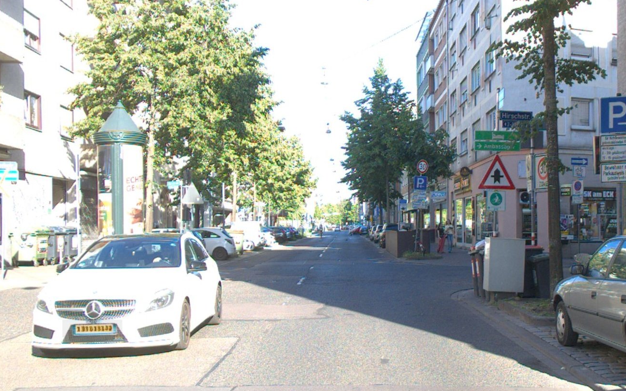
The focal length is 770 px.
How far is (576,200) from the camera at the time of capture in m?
31.1

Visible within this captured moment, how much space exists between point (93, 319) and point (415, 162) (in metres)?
27.9

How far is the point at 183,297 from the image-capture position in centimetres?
979

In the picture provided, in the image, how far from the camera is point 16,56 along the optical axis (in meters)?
28.1

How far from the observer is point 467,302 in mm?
15693

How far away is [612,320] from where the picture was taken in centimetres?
811

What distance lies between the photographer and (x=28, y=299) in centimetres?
1707

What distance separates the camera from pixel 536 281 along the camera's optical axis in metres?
15.4

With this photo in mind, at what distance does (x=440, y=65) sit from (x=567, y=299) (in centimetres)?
4750

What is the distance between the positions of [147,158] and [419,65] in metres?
42.6

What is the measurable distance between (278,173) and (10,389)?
55.2 meters

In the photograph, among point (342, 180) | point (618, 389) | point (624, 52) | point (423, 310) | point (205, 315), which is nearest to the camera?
point (618, 389)

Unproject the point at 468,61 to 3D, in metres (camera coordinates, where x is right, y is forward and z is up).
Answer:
(8.73, 43.26, 7.19)

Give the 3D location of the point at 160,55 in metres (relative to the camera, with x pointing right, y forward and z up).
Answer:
(-5.52, 28.82, 4.85)

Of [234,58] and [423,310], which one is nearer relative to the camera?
[423,310]

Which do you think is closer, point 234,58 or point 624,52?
point 624,52

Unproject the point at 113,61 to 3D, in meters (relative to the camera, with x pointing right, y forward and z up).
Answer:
(-7.29, 29.17, 4.66)

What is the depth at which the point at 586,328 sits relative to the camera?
8966 mm

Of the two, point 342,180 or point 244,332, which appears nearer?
point 244,332

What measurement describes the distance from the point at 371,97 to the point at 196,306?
182ft

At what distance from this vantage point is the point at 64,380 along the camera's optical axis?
7.98 meters

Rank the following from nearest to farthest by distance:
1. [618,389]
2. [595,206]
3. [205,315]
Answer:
[618,389] < [205,315] < [595,206]

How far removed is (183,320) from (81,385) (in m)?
2.19
